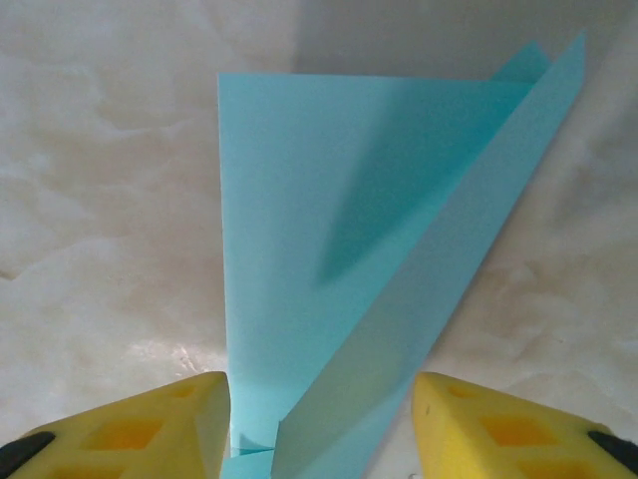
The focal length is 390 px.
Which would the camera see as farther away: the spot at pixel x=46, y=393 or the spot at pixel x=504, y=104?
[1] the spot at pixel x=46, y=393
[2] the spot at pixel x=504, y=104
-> [1]
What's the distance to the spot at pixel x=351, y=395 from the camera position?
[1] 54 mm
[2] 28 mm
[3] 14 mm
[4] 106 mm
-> [4]
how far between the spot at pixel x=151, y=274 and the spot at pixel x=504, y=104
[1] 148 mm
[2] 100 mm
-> [2]
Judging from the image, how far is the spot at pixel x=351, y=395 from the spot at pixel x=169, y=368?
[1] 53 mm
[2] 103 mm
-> [1]
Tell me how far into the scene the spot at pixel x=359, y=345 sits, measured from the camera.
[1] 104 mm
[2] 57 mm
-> [1]
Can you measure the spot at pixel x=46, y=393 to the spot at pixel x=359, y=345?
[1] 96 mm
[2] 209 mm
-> [1]
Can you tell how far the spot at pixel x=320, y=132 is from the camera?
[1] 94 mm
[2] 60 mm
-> [1]
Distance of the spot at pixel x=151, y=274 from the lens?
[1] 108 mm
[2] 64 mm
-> [1]
